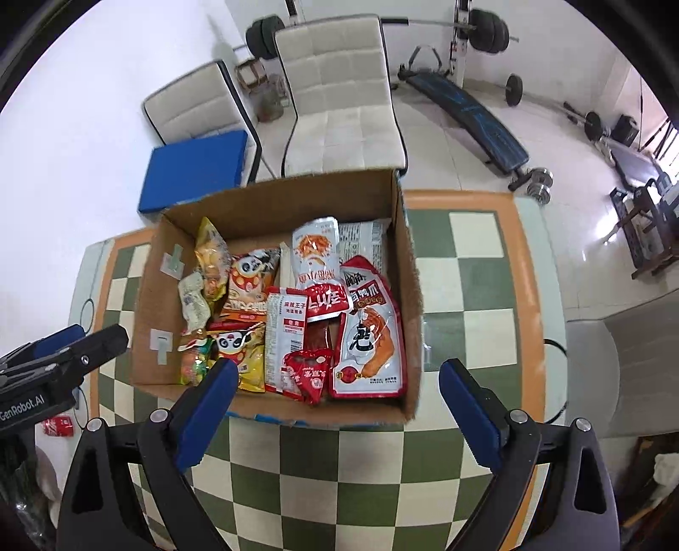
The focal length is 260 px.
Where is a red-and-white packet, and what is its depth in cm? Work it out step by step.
Location: (314, 242)
Opposite edges: (310, 221), (328, 318)
Apparent span = √((328 − 310)² + (318 − 221)²) = 99 px
Real span ≈ 11.9 cm
Distance = focal length × real span / apparent span = 260 × 11.9 / 99 = 31.3 cm
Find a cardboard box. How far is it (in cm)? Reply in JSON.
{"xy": [253, 217], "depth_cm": 32.8}
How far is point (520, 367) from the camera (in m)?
0.262
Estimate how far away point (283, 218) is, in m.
0.332
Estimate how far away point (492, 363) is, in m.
0.271
